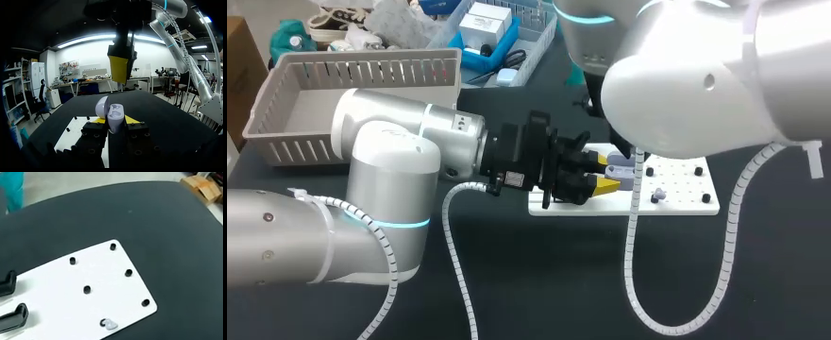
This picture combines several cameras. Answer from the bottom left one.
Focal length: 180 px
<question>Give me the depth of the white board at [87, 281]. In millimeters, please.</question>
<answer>297mm.</answer>
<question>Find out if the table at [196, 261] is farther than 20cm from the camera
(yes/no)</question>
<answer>Yes.</answer>
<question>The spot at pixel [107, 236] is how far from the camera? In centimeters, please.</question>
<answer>36.9cm.</answer>
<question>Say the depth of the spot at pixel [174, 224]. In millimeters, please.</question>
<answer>434mm.</answer>
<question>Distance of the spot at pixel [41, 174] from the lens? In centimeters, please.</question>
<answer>178.2cm.</answer>
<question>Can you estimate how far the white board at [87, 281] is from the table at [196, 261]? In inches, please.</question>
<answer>10.0in.</answer>
